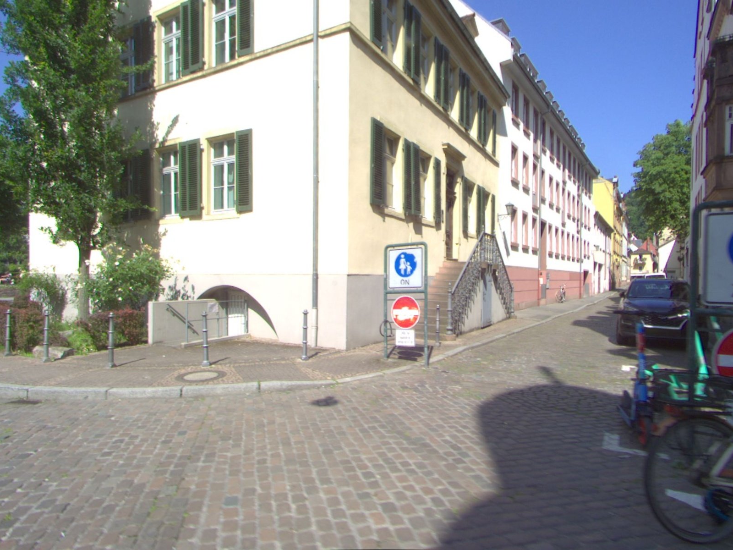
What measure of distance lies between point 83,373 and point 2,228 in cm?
4146

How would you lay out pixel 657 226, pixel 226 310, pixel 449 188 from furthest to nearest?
pixel 657 226 > pixel 449 188 > pixel 226 310

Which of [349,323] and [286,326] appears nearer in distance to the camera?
[349,323]

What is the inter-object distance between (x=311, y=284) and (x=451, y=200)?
7067 mm

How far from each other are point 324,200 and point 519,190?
15.6 metres

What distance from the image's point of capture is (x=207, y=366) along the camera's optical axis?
758cm

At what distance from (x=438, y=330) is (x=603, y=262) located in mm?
45632

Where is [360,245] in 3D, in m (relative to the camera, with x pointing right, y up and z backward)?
(-0.12, 0.60, -9.69)

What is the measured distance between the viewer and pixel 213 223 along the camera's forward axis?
1140cm

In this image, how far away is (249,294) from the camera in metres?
11.3

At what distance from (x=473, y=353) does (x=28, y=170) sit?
11064 mm

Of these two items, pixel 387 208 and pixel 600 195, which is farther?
pixel 600 195

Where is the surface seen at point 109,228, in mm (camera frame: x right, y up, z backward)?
(-6382, 1099, -11404)

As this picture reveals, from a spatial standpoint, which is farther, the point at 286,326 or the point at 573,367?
the point at 286,326

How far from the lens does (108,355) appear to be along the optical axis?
8.67 meters

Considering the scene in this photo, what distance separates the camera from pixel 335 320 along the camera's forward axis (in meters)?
9.42

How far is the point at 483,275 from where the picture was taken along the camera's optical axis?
13588mm

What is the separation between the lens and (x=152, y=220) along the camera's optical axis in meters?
12.6

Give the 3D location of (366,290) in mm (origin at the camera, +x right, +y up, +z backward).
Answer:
(16, -335, -9888)

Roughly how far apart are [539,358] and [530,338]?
3498 millimetres

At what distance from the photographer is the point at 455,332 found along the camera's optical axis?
37.6ft

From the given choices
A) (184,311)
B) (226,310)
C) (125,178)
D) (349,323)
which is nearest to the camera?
(349,323)

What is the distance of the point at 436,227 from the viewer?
13.5 m
